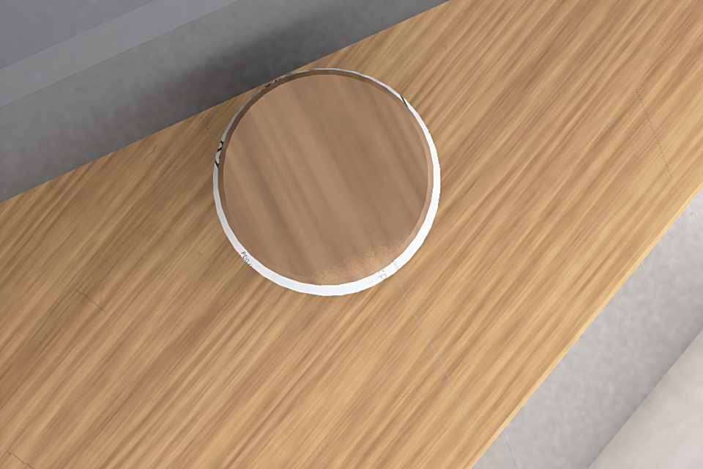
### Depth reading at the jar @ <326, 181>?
51.3 centimeters

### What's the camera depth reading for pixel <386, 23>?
61.0 centimeters

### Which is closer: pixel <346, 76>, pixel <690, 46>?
pixel <346, 76>

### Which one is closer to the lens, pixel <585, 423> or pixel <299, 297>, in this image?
pixel <299, 297>

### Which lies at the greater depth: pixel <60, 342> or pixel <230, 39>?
pixel <60, 342>

